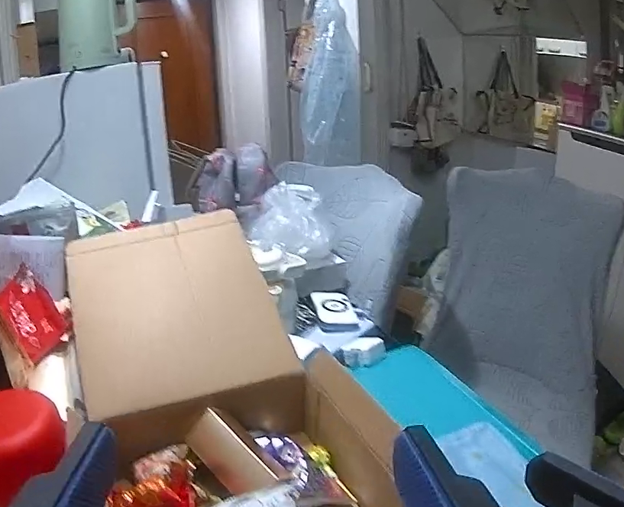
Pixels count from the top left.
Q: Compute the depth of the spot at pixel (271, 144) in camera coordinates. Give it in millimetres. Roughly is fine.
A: 3352
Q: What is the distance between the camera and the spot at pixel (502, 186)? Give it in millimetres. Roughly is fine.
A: 1047
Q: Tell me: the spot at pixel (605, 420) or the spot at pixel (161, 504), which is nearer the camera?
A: spot at pixel (161, 504)
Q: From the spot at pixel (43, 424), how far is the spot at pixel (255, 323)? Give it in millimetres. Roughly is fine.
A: 262
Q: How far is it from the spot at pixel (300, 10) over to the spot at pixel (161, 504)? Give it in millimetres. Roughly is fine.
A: 3249
